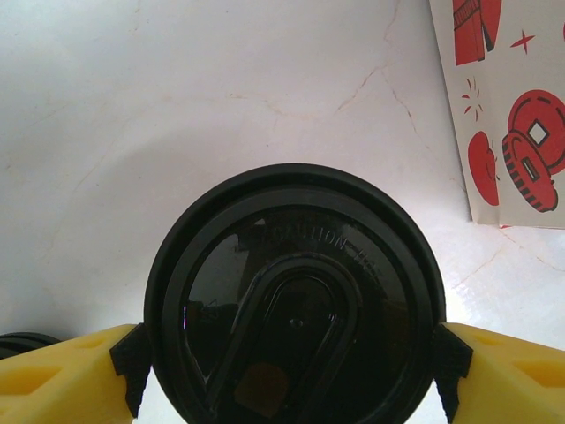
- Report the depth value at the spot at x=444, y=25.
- 20.1 centimetres, roughly.
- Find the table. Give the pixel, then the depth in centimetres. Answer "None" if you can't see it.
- x=177, y=106, 21.6 centimetres
